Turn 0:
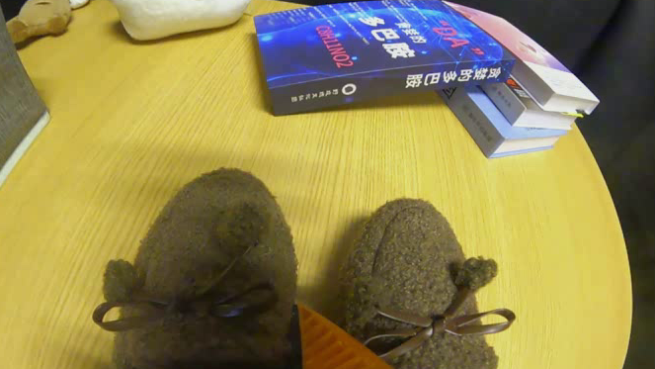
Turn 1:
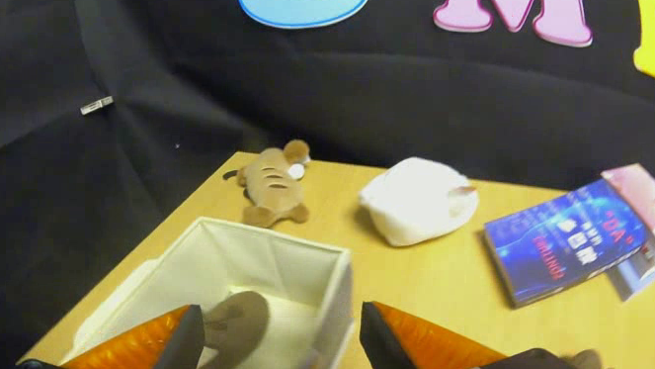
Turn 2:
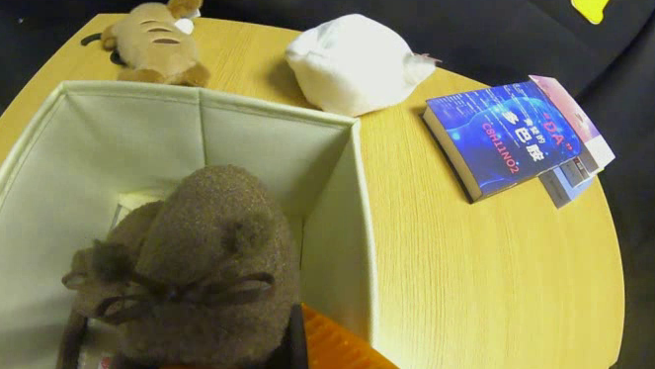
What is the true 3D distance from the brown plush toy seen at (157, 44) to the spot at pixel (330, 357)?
About 41.8 centimeters.
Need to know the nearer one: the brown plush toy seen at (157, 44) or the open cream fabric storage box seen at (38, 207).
The open cream fabric storage box.
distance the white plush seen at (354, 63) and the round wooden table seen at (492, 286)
About 35.1 centimeters.
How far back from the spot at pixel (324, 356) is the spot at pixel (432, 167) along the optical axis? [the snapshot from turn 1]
About 21.5 centimeters.
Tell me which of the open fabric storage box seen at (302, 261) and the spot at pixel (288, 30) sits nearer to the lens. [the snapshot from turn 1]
The open fabric storage box seen at (302, 261).
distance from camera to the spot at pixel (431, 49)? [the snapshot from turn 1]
About 57.6 centimeters.
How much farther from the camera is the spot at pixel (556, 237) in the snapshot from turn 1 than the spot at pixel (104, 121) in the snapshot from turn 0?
15.7 centimeters.
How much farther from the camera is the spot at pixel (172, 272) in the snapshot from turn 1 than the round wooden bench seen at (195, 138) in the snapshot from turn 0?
6.7 centimeters.
